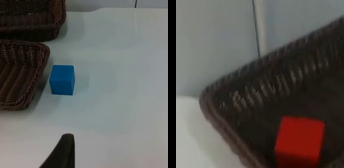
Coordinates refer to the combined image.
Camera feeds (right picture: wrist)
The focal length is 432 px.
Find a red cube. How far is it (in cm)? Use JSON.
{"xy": [299, 143], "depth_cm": 47.9}
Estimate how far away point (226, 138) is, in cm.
48.3
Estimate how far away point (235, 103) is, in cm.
55.1
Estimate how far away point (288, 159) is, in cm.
48.3
